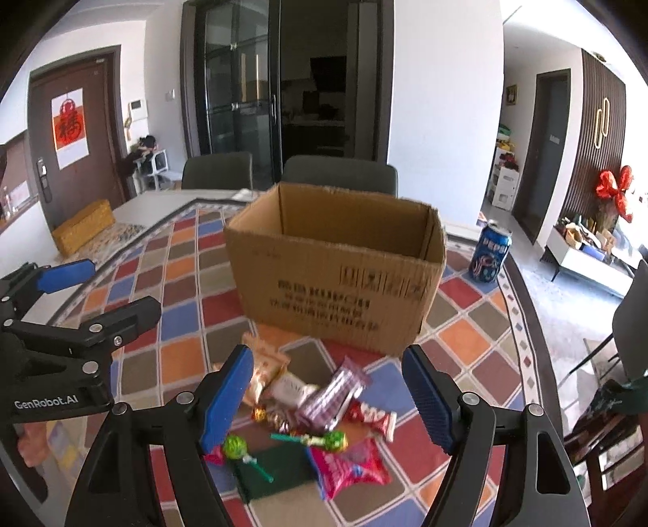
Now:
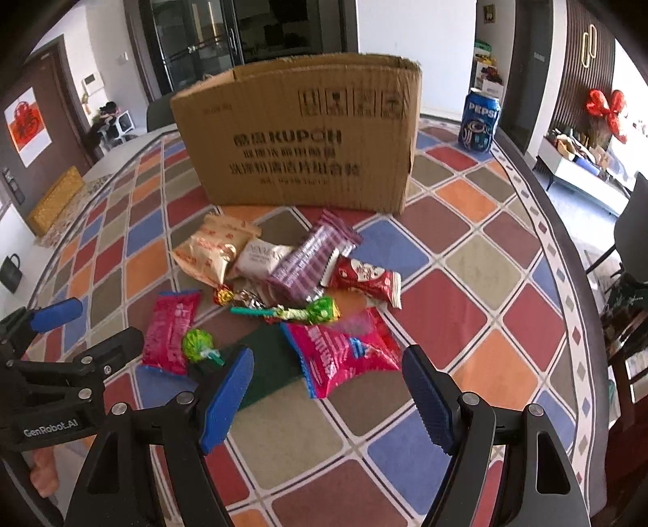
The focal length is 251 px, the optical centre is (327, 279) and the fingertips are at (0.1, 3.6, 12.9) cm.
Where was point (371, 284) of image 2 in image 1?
[373, 425]
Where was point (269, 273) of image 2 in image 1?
[298, 406]
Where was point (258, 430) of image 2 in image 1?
[275, 510]
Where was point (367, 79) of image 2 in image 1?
[400, 269]
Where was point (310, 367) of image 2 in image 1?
[324, 480]
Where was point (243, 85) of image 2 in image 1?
[293, 246]
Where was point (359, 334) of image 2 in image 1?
[360, 459]
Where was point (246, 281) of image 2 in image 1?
[276, 402]
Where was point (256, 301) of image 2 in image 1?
[285, 424]
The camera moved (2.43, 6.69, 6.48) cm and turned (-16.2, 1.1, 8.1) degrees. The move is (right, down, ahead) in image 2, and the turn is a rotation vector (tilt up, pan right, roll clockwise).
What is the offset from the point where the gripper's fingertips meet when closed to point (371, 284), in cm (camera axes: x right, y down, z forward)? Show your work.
Same point in image 1: (373, 425)
Lens distortion: too large to triangulate
Depth ≈ 18.4 cm
Right of the camera = (x − centre x) × depth / focal length = (371 − 327) × 18.4 / 251 = 3.2 cm
Down from the camera = (y − centre y) × depth / focal length = (284 − 279) × 18.4 / 251 = 0.4 cm
Offset = (right, down, depth) − fingertips = (3.2, 0.4, 18.4) − (0.1, 3.6, 12.9) = (3.1, -3.2, 5.5) cm
Is that point where the fingertips would close? no
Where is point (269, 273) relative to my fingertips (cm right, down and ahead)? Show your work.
Same point in image 1: (298, 406)
Lens distortion: too large to triangulate
Depth ≈ 18.8 cm
Right of the camera ≈ -4.5 cm
Down from the camera ≈ -0.5 cm
Offset = (right, down, depth) − fingertips = (-4.5, -0.5, 18.8) − (0.1, 3.6, 12.9) = (-4.6, -4.1, 5.9) cm
Is that point where the fingertips would close? no
